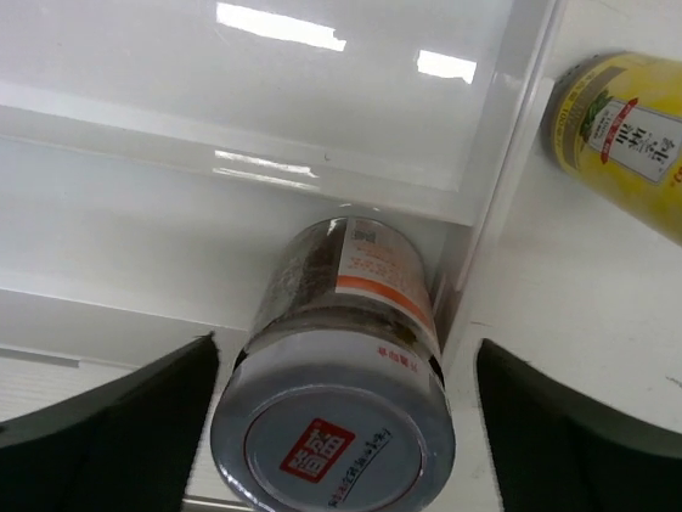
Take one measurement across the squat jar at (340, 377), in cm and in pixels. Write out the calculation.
Physical size ≈ 5.5 cm
Edge pixels: (247, 339), (452, 422)
Size in pixels = √((452 - 247)² + (422 - 339)²) = 221 px
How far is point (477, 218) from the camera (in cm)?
18.0
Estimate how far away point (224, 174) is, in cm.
18.0
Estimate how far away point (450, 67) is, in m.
0.16
